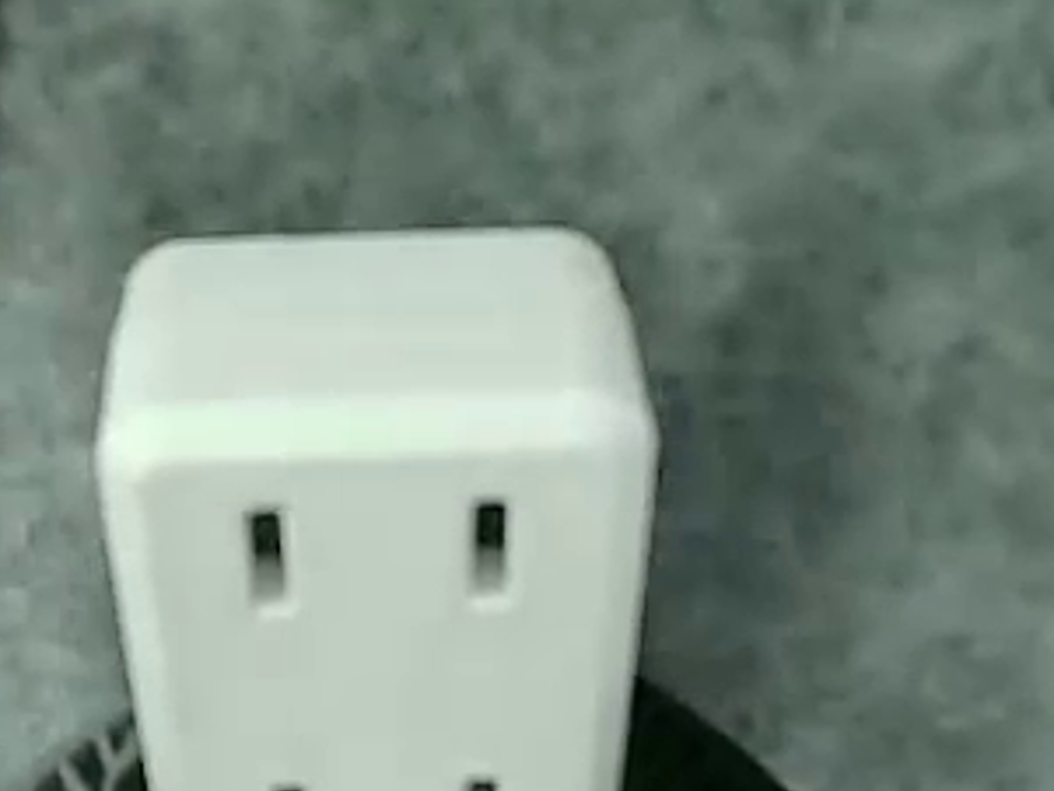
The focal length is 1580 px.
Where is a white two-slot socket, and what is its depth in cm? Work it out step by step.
Position in the image: (376, 439)
Endpoints: (119, 609), (637, 589)
Apparent size = √((637 − 119)² + (609 − 589)²) = 518 px
True size ≈ 2.9 cm
Depth = focal length × true size ÷ apparent size = 1580 × 2.9 ÷ 518 = 8.8 cm
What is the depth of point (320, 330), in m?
0.086
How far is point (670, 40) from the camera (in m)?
0.090
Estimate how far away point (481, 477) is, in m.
0.083
